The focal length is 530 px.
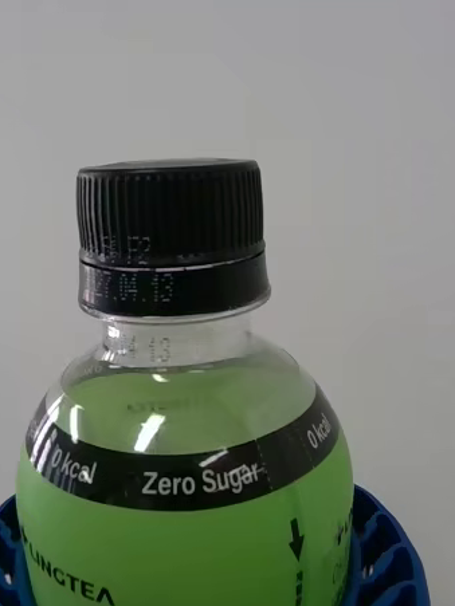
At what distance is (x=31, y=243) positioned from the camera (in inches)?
12.48

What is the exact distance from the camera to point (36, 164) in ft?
0.993

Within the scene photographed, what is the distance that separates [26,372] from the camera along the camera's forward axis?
0.339 meters

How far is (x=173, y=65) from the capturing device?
10.03 inches
